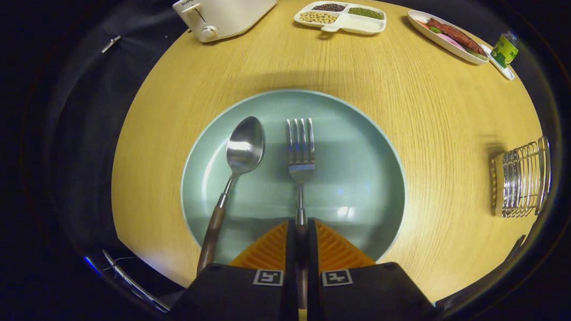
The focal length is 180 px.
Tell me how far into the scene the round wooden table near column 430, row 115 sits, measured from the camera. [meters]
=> Around 0.138 m.
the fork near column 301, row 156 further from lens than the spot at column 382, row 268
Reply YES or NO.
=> YES.
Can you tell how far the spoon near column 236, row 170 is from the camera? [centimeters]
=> Around 16.1 cm.
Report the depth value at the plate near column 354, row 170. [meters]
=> Around 0.140 m.
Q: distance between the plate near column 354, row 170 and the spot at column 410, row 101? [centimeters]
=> Around 11.4 cm.
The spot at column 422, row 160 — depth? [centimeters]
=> Around 13.1 cm.
